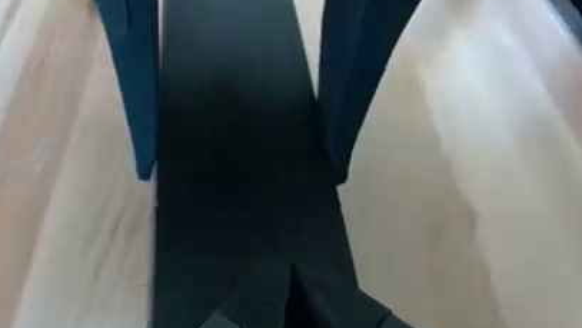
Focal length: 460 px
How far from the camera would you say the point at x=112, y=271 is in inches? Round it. about 6 in
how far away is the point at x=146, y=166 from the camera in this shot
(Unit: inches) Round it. about 5 in
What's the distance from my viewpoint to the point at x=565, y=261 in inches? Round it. about 8 in
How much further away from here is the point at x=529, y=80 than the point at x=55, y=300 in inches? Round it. about 6 in
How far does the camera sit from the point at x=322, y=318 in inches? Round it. about 3 in
